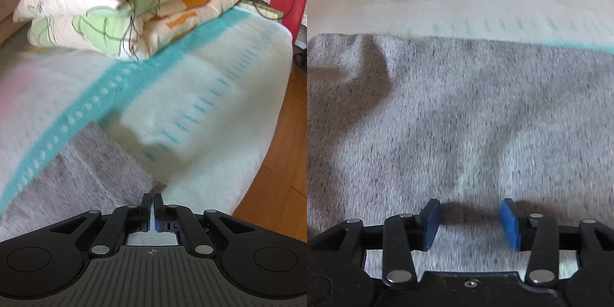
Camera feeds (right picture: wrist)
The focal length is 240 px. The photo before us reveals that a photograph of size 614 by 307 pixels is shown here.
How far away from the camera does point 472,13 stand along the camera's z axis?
0.244 meters

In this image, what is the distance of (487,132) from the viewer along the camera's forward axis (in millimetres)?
163

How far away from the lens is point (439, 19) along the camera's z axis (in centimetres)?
24.2

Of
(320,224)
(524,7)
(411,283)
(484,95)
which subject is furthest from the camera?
(524,7)

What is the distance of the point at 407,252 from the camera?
7.3 centimetres

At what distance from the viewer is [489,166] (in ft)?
0.509

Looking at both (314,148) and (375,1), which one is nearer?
(314,148)

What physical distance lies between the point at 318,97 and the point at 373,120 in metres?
0.060

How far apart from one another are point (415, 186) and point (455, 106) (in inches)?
2.49

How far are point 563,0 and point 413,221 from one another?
31.7 centimetres

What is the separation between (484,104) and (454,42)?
0.251 feet

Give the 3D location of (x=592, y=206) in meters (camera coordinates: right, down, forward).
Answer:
(0.091, 0.037, 0.148)

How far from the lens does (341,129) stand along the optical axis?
168 millimetres

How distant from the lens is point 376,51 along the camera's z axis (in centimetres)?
20.7

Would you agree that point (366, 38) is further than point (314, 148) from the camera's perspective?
Yes

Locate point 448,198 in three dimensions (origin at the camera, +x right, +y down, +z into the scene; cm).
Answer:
(-0.7, 2.8, 14.8)

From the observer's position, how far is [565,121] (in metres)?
0.173

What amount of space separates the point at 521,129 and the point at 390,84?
0.109 metres

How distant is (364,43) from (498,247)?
218 mm

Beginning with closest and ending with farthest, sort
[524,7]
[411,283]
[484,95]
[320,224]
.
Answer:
[411,283] → [320,224] → [484,95] → [524,7]

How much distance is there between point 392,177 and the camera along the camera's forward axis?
154 mm

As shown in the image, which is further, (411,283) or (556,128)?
(556,128)

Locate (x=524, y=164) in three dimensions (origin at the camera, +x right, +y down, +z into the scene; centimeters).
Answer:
(4.2, 0.7, 15.5)
